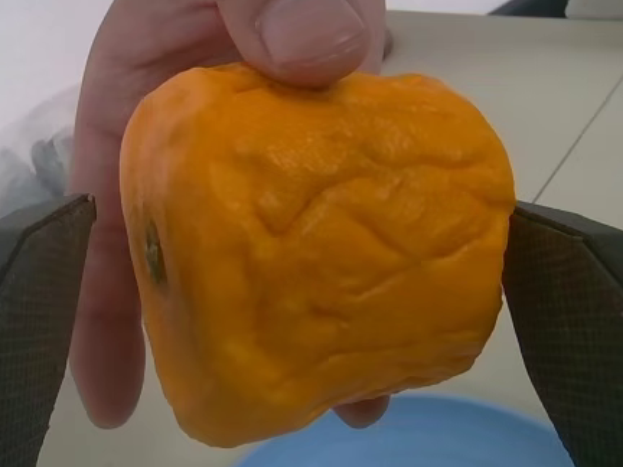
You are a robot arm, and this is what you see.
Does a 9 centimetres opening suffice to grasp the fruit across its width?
yes
